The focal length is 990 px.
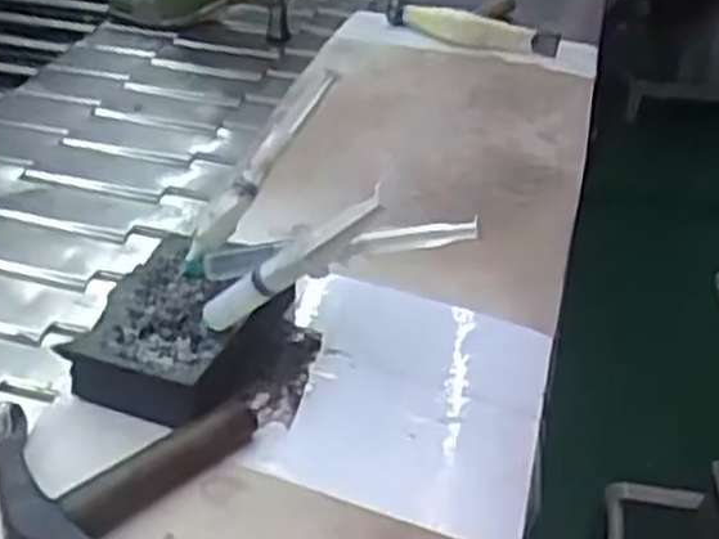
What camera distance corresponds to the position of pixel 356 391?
0.543m

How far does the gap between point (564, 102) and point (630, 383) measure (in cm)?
76.9

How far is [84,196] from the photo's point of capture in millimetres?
804

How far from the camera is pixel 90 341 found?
509 millimetres

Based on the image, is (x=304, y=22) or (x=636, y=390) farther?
(x=636, y=390)

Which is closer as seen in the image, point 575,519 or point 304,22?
point 304,22

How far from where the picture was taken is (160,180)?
0.844 metres

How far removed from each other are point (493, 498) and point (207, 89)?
61.0 cm

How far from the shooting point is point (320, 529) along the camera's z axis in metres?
0.467

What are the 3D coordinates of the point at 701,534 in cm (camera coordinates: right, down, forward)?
(44.0, 34.2, 131.5)

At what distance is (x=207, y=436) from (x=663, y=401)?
45.98 inches

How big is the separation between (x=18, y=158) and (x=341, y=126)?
0.971 feet

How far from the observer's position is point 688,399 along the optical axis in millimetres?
1530

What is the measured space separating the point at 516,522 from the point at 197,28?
30.33 inches

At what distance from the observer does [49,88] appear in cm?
98.5

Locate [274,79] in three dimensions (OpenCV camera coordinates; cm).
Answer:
(-8.6, -19.3, 99.8)

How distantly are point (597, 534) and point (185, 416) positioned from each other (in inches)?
43.19

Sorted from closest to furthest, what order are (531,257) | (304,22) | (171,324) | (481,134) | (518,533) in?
(518,533) < (171,324) < (531,257) < (481,134) < (304,22)

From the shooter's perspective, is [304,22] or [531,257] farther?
[304,22]

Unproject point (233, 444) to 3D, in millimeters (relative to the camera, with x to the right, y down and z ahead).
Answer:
(-63, 88, 495)

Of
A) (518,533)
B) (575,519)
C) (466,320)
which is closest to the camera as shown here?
(518,533)

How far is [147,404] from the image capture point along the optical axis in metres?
0.504

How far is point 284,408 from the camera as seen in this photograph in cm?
52.6
